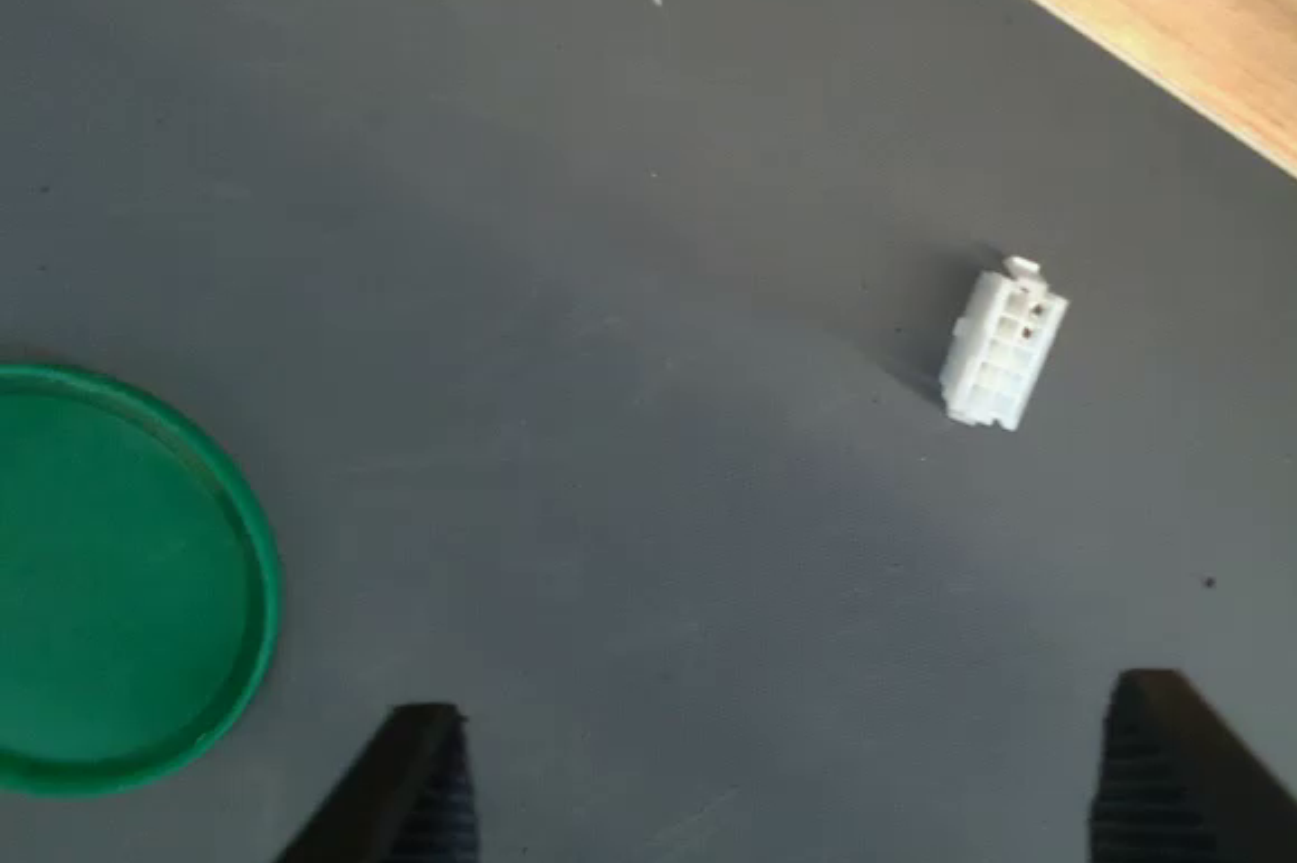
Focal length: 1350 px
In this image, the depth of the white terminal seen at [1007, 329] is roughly 23.5 centimeters.
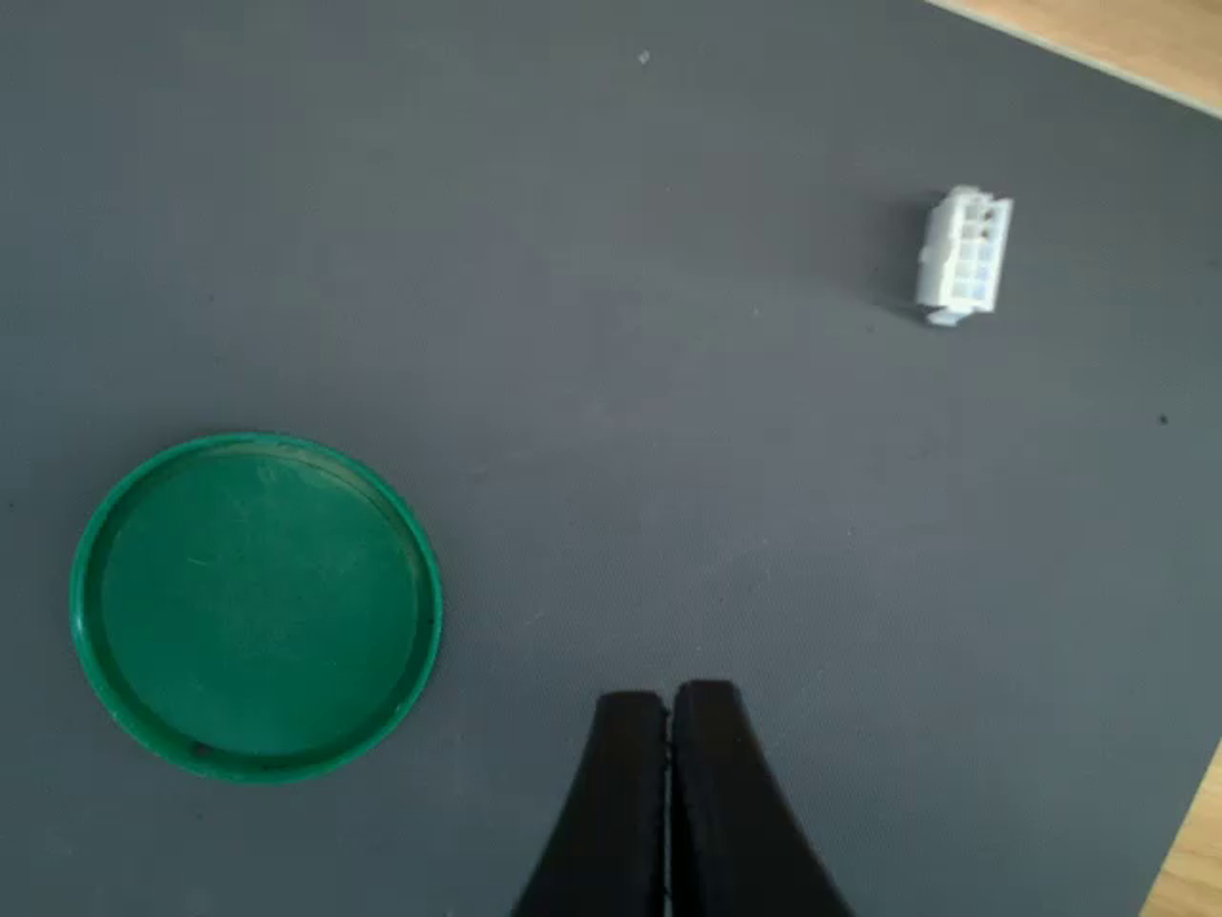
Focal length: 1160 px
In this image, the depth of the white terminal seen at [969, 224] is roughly 25.6 centimeters.
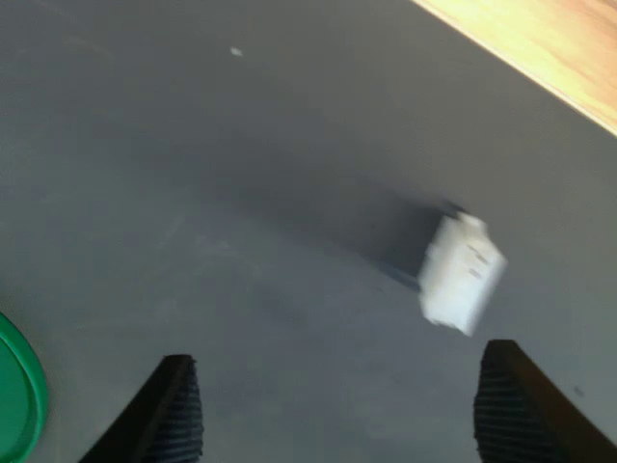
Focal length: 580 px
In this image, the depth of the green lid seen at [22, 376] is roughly 20.3 centimeters.
